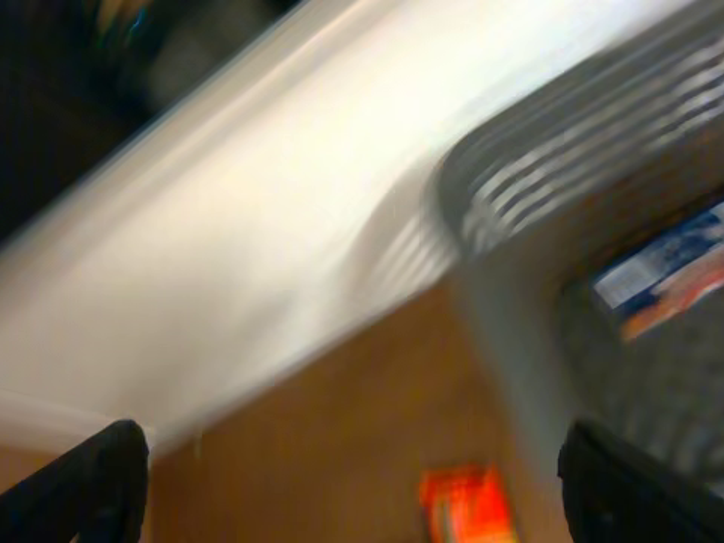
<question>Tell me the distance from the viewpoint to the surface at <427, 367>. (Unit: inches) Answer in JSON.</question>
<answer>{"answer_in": 25.2}</answer>
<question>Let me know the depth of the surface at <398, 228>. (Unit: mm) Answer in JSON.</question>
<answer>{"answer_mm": 595}</answer>
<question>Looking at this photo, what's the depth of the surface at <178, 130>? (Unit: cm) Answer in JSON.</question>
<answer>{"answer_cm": 42.1}</answer>
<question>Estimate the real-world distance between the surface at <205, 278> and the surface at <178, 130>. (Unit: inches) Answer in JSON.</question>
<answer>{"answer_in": 8.0}</answer>
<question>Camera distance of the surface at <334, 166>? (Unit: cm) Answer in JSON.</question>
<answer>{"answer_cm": 49.6}</answer>
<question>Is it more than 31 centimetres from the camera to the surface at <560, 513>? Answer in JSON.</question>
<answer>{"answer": true}</answer>
